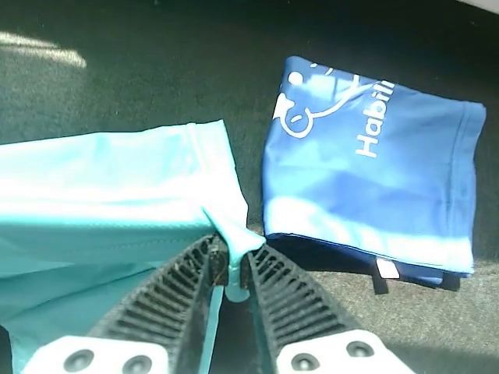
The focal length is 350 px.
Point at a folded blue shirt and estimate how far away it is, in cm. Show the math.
Position in the image: (374, 187)
Opposite edges: (266, 144), (475, 198)
Apparent size = sqrt((475 - 266)^2 + (198 - 144)^2) = 216 px
Actual size: about 18.1 cm
Depth = focal length * actual size / apparent size = 350 * 18.1 / 216 = 29.3 cm
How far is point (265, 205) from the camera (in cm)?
25.1
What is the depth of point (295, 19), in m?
0.34
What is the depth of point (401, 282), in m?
0.28
